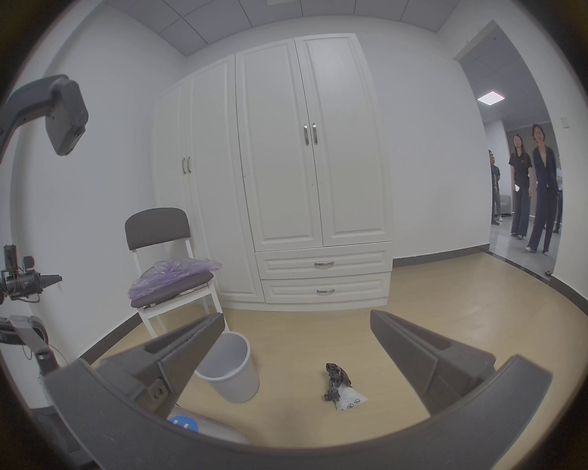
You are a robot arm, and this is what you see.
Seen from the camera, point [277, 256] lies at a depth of 35.8in.
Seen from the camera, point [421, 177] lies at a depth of 46.2in.
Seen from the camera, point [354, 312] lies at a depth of 35.6in.
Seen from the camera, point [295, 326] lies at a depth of 34.1in.
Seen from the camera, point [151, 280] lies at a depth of 19.4in.
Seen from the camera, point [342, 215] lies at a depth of 31.8in.
